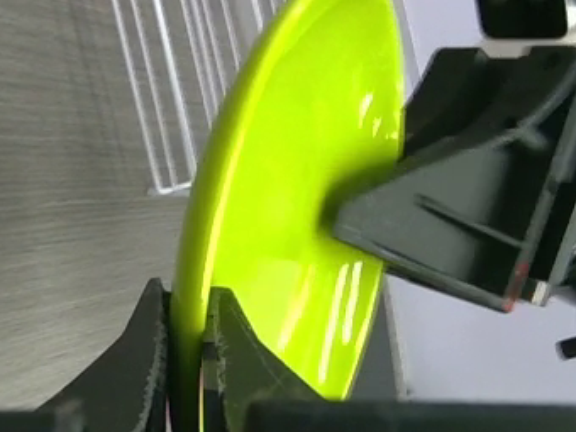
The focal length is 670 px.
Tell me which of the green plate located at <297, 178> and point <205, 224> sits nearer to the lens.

point <205, 224>

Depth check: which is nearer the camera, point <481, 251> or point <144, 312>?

point <144, 312>

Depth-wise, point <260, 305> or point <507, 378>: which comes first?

point <260, 305>

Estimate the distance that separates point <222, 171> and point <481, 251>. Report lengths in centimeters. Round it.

roughly 16 cm

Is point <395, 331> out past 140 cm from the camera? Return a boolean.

false

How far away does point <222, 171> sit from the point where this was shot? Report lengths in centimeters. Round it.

roughly 11 cm

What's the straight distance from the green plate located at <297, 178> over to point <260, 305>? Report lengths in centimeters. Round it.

roughly 4 cm

